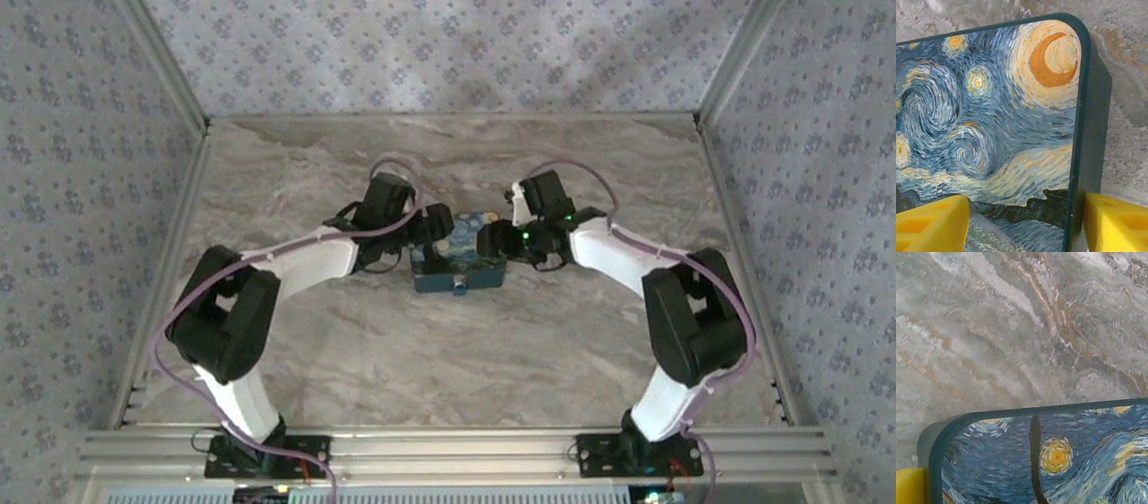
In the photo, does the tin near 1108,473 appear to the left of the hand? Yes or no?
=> No.
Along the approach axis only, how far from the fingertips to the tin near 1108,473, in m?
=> 0.014 m.
